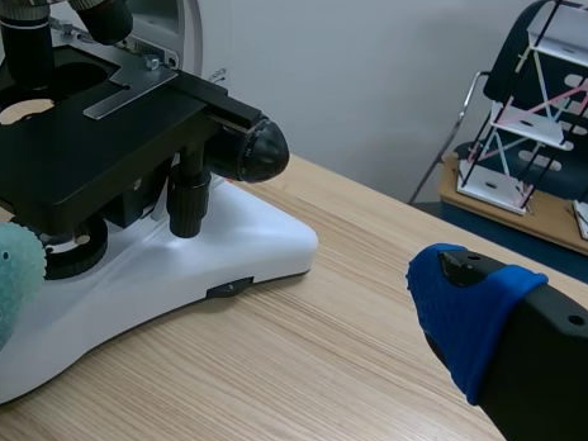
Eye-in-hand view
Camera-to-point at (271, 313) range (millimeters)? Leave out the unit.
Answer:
411
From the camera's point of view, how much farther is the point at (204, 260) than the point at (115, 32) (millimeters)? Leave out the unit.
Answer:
121
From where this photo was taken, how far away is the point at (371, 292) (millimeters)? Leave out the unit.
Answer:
456
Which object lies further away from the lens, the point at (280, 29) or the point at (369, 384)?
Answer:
point at (280, 29)
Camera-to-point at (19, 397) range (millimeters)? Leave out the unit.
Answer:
308
